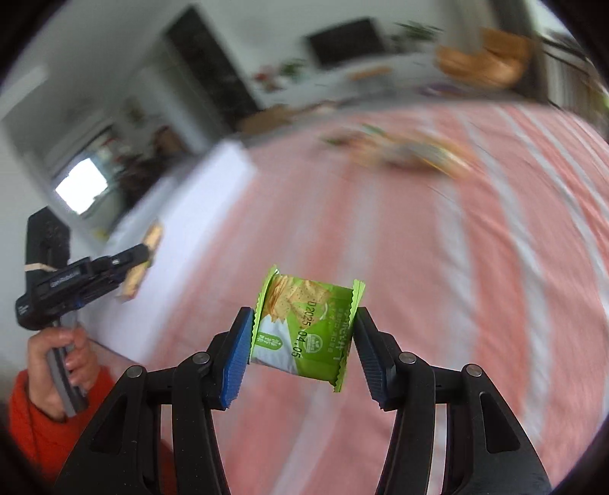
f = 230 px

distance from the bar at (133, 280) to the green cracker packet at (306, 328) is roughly 25cm
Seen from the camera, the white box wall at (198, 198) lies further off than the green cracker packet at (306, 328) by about 30cm.
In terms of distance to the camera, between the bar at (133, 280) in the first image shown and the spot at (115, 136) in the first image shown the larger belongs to the spot at (115, 136) in the first image shown.
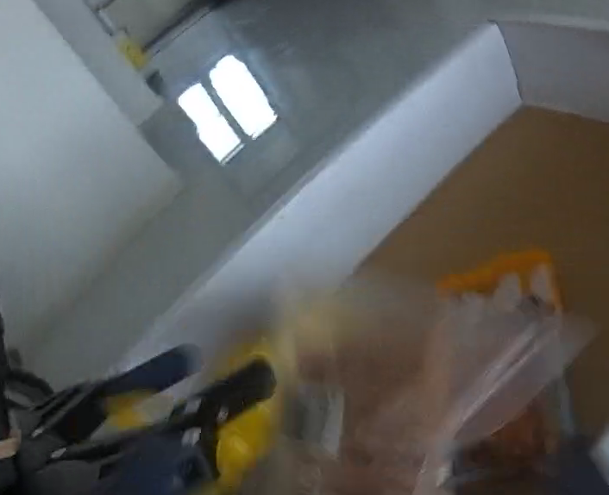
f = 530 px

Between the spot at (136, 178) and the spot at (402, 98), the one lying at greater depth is the spot at (136, 178).
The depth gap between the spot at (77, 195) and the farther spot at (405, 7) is 36cm.
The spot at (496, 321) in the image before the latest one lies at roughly 14cm from the camera.
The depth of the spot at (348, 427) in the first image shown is 14cm.
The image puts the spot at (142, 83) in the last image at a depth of 315cm.
